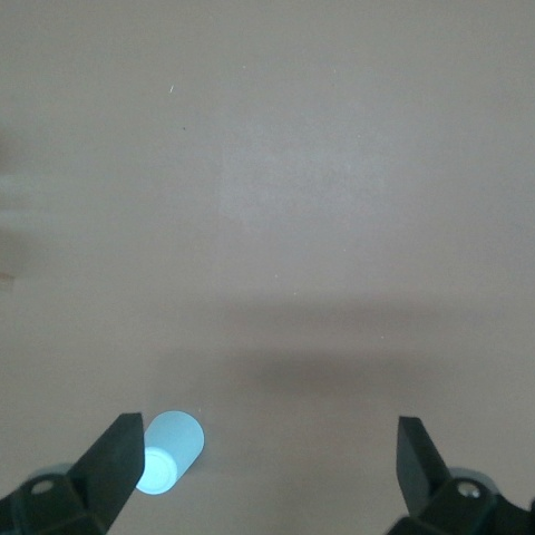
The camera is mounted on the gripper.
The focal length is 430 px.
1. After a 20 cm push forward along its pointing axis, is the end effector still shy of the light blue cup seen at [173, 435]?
yes
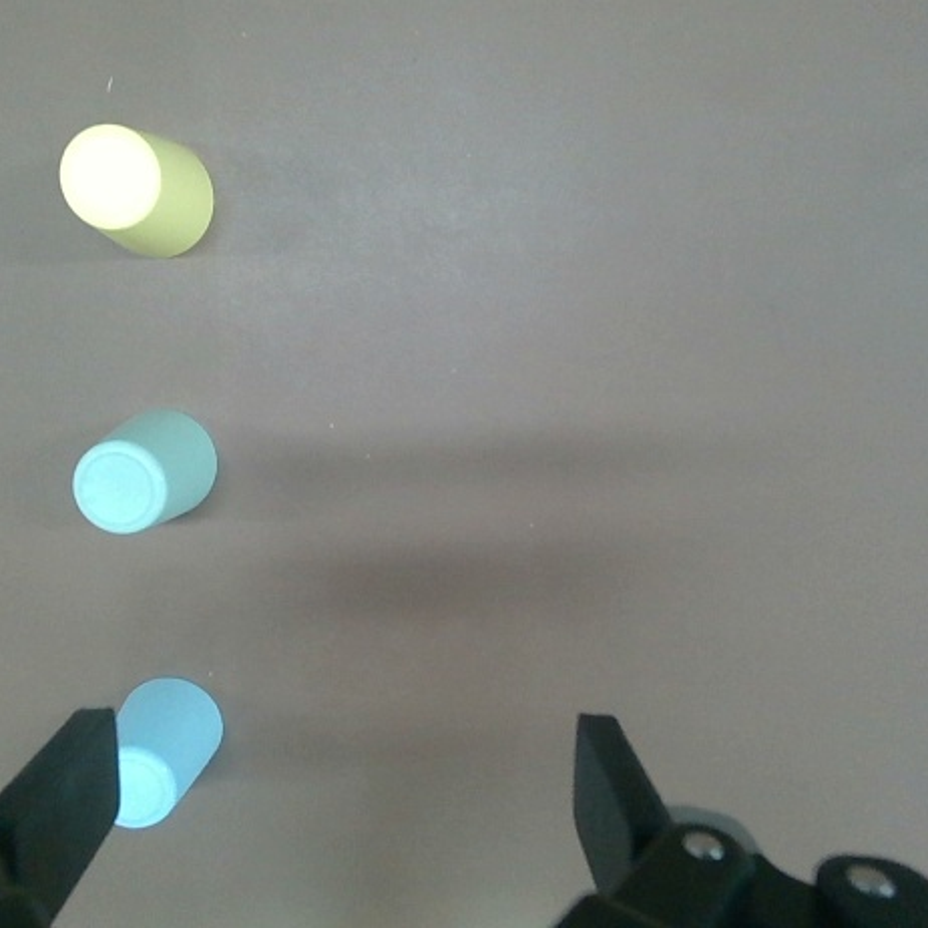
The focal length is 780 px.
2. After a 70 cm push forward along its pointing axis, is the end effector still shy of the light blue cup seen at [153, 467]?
no
